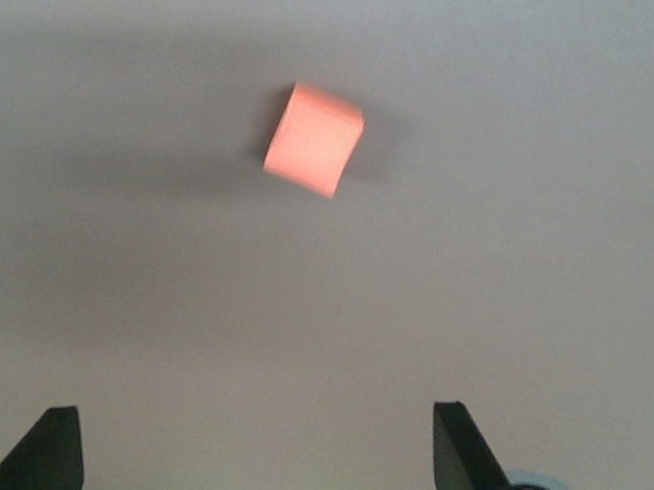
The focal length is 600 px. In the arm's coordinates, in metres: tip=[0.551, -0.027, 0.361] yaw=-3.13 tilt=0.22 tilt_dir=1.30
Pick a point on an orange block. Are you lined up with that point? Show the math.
Orange block: pixel (314, 139)
Spot straight below the gripper: (304, 140)
Offset right in the picture ≈ 0.008 m
Offset up in the picture ≈ 0.001 m
Picture right, in the arm's axes = (cos(yaw), sin(yaw)) = (cos(-3.13), sin(-3.13)) = (-1.000, -0.012)
Picture up, in the arm's axes = (-sin(yaw), cos(yaw)) = (0.012, -1.000)
Move = offset right * picture right + offset up * picture up = 0.008 * (-1.000, -0.012) + 0.001 * (0.012, -1.000) = (-0.008, -0.001) m
Target = tip + move = (0.551, -0.027) + (-0.008, -0.001) = (0.543, -0.028) m
Distance to move = sqrt((-0.008)^2 + (-0.001)^2) = 0.008 m
Lined up (within 0.02 m)? 0.008 < 0.02, so yes
